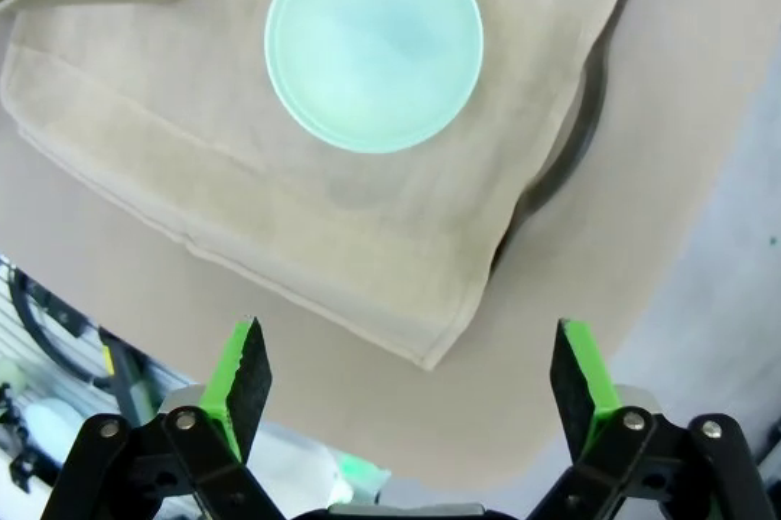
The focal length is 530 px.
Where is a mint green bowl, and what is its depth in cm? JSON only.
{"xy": [373, 28], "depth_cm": 26.6}
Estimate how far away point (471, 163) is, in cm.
31.7
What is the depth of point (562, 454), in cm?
143.5
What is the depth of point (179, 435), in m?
0.086
